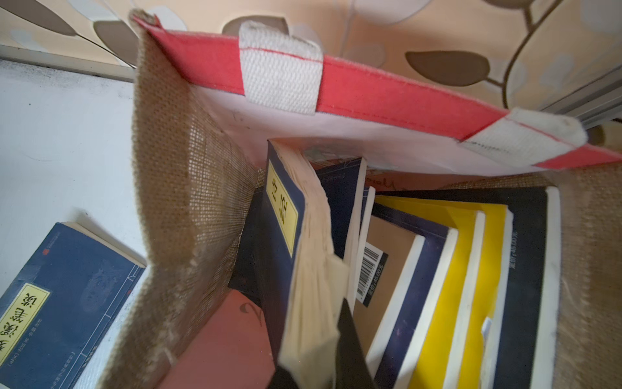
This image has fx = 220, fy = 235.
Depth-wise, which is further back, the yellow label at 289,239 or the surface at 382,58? The surface at 382,58.
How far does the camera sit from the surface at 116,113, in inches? 14.5 inches.
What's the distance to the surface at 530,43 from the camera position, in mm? 227 millimeters.
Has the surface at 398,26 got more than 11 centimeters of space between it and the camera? Yes.
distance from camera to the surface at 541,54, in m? 0.235 meters.
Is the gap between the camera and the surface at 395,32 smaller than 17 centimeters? No.
